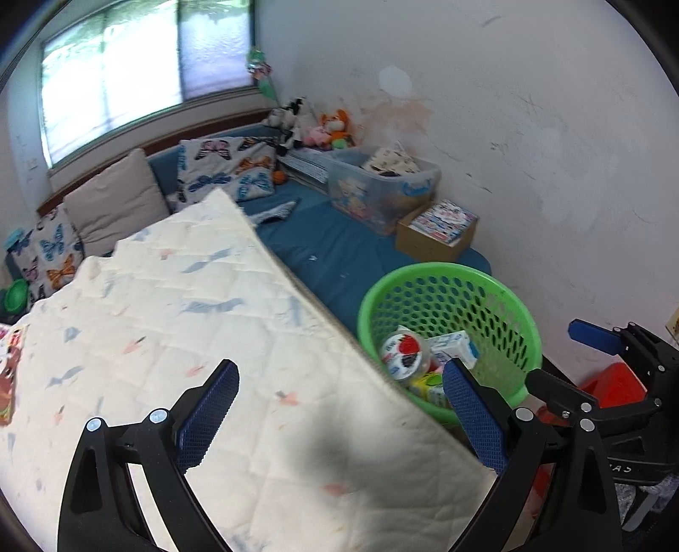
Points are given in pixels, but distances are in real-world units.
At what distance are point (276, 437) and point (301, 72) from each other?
6.073 ft

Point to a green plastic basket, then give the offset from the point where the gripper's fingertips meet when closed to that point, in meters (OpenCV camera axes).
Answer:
(450, 272), offset (0.187, -0.062, 0.279)

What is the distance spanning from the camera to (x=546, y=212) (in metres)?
0.610

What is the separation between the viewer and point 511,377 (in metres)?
0.313

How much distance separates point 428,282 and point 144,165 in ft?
4.969

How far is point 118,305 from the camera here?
11.91 inches

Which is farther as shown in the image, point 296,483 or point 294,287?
point 294,287

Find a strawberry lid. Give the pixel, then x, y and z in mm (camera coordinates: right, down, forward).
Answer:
(403, 348), at (100, 93, 389)

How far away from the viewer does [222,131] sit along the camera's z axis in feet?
4.727

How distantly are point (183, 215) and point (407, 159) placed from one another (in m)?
0.781

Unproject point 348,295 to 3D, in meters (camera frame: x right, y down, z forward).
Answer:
(0.027, 0.020, 0.741)

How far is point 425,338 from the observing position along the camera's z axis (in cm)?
50.3

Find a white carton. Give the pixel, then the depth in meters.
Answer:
(455, 345), 0.409 meters

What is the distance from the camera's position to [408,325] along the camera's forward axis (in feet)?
1.561

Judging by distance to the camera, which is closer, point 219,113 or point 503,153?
point 503,153

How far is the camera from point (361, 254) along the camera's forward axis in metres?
0.874

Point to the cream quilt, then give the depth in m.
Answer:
(191,318), 0.289 m

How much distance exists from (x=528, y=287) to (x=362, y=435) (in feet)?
2.929

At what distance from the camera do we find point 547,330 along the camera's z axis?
2.430ft

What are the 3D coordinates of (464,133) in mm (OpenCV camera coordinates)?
(447, -550, 732)

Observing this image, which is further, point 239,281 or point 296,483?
point 239,281
